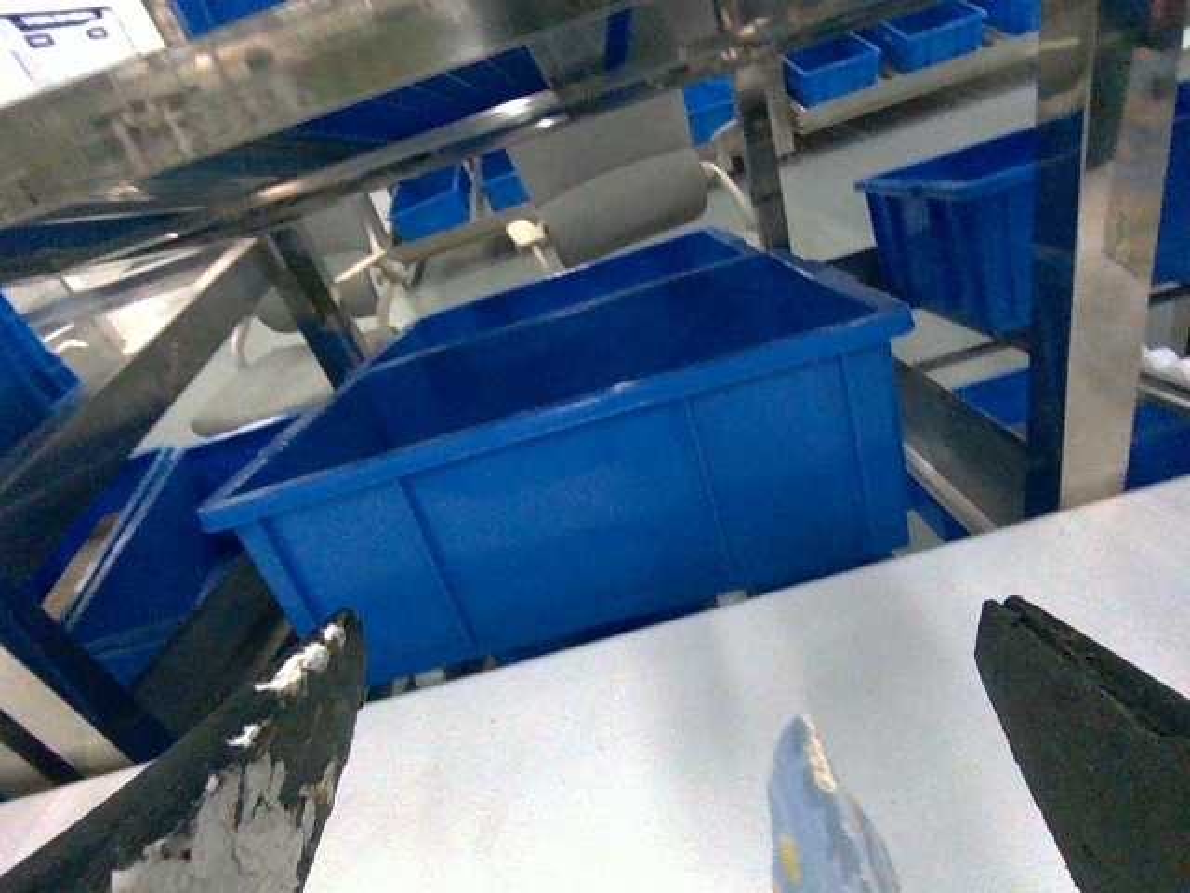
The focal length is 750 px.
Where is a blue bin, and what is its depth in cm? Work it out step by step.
Position in the image: (666, 445)
Edges: (253, 559), (892, 386)
Size in pixels = sqrt((892 - 253)^2 + (559 - 386)^2) = 662 px
Physical size ≈ 43.0 cm
Distance = focal length * physical size / size in pixels = 750 * 43.0 / 662 = 48.7 cm
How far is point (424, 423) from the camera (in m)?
0.814
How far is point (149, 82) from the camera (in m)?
0.275
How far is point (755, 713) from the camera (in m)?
0.382
